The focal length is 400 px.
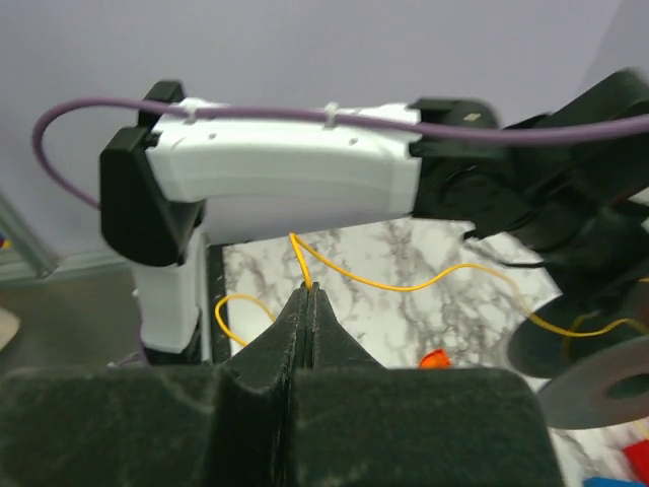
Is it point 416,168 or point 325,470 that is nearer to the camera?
point 325,470

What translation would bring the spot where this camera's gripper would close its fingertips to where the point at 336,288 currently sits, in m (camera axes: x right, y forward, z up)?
(0.023, 0.587, -0.059)

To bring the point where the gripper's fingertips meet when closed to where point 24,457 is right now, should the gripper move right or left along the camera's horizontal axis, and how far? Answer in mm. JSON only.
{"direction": "left", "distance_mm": 17}

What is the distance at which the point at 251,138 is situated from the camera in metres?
0.255

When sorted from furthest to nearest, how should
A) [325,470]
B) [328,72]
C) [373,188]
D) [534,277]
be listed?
[534,277] → [328,72] → [373,188] → [325,470]

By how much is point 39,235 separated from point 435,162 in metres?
0.763

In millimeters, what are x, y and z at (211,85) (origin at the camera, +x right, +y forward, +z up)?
(-174, 594, 240)

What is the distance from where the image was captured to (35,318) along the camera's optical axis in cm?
69.0

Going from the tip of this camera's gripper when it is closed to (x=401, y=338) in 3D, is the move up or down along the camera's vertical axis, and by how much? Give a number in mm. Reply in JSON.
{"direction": "down", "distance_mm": 136}

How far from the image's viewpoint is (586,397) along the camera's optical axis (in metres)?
0.381

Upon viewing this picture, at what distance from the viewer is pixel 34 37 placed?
49.6cm

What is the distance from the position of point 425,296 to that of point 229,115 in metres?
0.545

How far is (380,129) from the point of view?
0.259 meters

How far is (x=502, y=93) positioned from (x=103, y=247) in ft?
2.673

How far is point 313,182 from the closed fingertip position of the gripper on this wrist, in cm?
13.8

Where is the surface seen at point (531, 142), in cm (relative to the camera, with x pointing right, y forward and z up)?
(12.4, 23.9, 6.2)

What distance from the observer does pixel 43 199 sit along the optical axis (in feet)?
2.197

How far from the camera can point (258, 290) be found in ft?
2.407

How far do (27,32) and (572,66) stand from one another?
855 millimetres

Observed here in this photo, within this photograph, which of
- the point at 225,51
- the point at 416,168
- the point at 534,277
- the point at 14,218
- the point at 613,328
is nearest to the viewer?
the point at 416,168

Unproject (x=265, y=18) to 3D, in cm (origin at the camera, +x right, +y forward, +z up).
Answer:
(-8.5, 54.2, 31.1)

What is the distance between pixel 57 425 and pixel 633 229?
1.233 ft

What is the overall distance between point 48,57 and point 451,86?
1.999 ft

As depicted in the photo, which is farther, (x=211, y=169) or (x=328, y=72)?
(x=328, y=72)

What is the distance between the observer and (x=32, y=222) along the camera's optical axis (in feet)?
2.291

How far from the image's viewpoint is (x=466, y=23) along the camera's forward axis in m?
0.615
